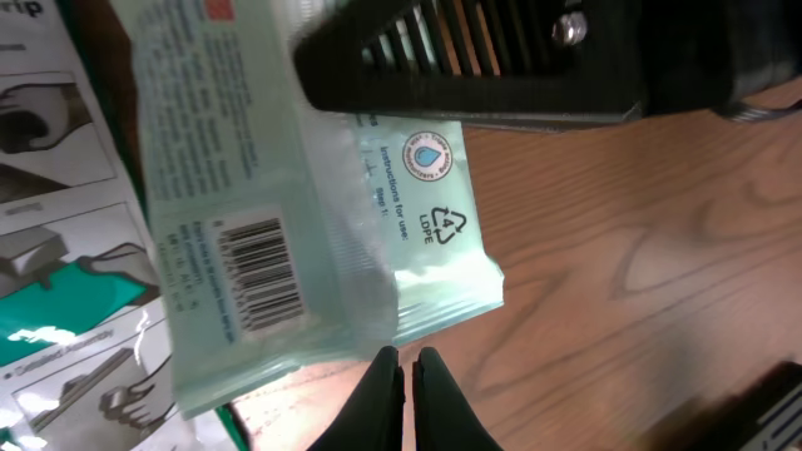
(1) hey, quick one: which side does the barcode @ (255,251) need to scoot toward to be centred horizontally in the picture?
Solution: right
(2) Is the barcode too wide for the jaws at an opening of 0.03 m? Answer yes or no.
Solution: no
